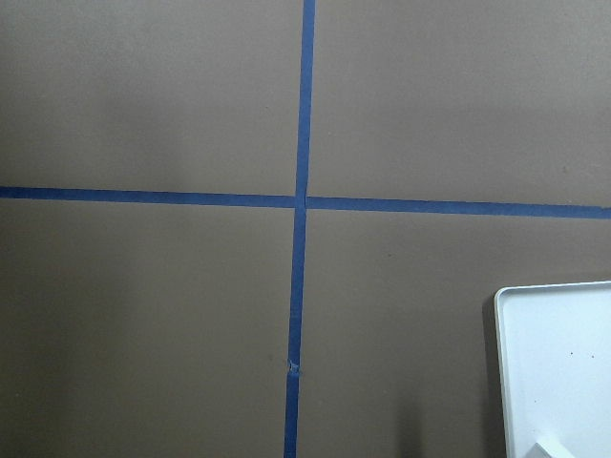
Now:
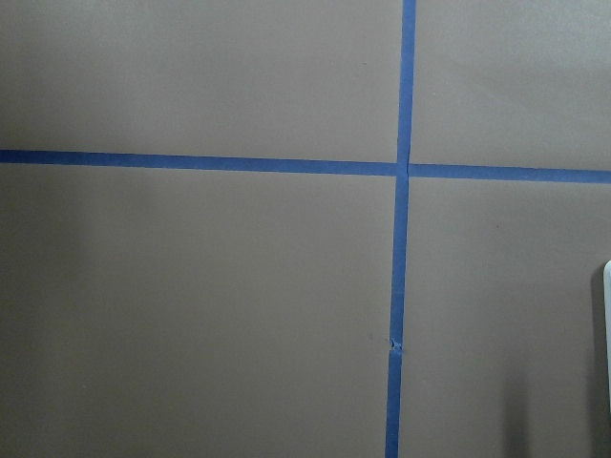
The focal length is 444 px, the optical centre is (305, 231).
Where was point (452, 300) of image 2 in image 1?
[347, 324]
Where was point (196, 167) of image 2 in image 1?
[118, 200]
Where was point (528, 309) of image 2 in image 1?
[420, 335]
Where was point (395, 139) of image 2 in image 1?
[294, 175]
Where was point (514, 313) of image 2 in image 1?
[406, 338]
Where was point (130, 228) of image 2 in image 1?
[60, 254]
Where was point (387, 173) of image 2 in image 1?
[286, 205]
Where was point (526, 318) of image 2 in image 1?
[418, 343]
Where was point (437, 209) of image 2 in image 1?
[333, 238]
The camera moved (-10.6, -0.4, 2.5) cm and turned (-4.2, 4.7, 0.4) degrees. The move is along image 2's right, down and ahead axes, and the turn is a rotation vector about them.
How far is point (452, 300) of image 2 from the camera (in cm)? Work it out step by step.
In image 1: (347, 324)
Lens distortion: small
With the camera's turn undone = (347, 324) rotated by (4.2, -4.7, -0.4) degrees = (311, 290)
Shift in x = 311 - 452 = -141 px
Pixels from centre = 311 - 305 = 6 px
Depth = (focal length * move right - pixels from centre * move ahead) / shift = (444 * (-10.6) - 6 * 2.5) / (-141) = (-4706.4 - 15) / (-141) = -4721.4 / (-141) = 33.5 cm
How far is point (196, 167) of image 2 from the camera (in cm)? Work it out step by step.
In image 1: (118, 200)
Lens distortion: small
With the camera's turn undone = (118, 200) rotated by (4.2, -4.7, -0.4) degrees = (71, 167)
Shift in x = 71 - 196 = -125 px
Pixels from centre = 71 - 305 = -234 px
Depth = (focal length * move right - pixels from centre * move ahead) / shift = (444 * (-10.6) - (-234) * 2.5) / (-125) = (-4706.4 - (-585)) / (-125) = -4121.4 / (-125) = 33.0 cm
